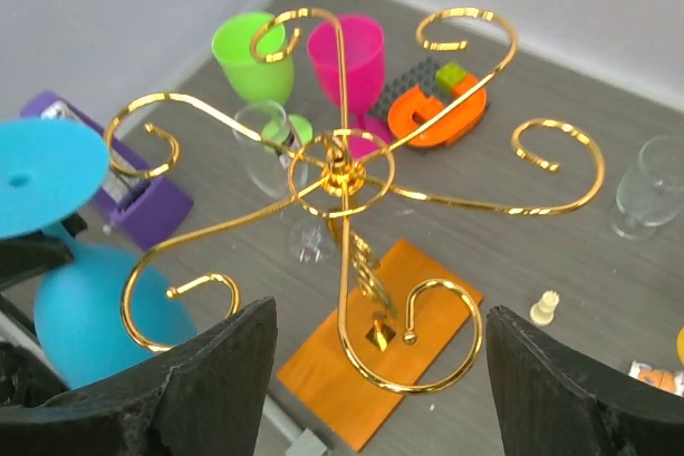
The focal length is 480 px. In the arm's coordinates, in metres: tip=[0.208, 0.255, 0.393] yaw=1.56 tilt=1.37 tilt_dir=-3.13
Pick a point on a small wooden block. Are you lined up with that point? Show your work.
Small wooden block: at (353, 405)
Where the gripper would land if it went straight down: (426, 452)
Offset right in the picture: about -0.072 m
Offset up in the picture: about 0.043 m
Picture right, in the arm's axes = (cos(yaw), sin(yaw)) = (cos(1.56), sin(1.56)) = (0.011, 1.000)
Picture up, in the arm's axes = (-sin(yaw), cos(yaw)) = (-1.000, 0.011)
Move = offset right * picture right + offset up * picture up = -0.072 * (0.011, 1.000) + 0.043 * (-1.000, 0.011) = (-0.044, -0.072) m
New position = tip + move = (0.208, 0.255) + (-0.044, -0.072) = (0.164, 0.183) m
Distance to move = sqrt((-0.044)^2 + (-0.072)^2) = 0.084 m
Lined up (within 0.02 m)? 0.084 >= 0.02, so no
